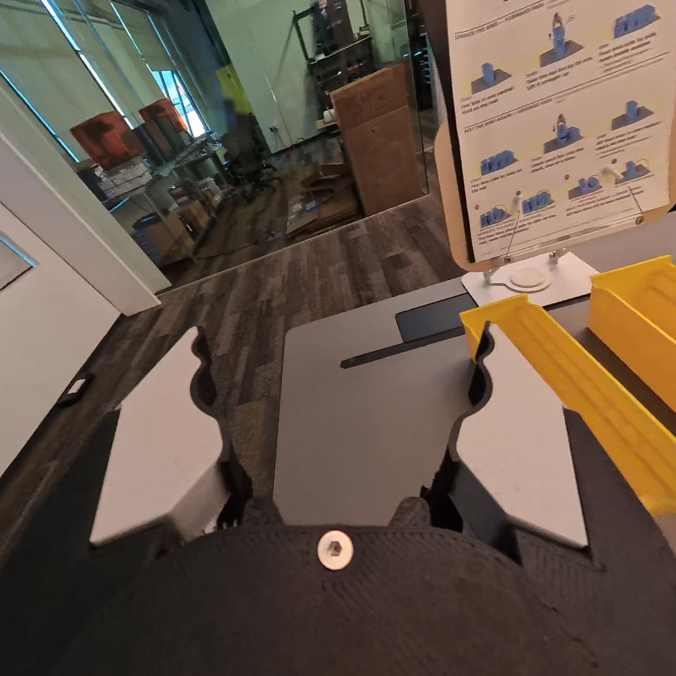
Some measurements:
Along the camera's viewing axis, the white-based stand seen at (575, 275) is 58 centimeters out.
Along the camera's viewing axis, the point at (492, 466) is 7 centimeters out.
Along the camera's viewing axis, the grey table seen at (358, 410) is 53 centimeters out.
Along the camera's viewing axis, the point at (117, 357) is 256 centimeters out.
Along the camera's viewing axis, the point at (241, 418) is 160 centimeters out.
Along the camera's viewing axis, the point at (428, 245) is 215 centimeters out.
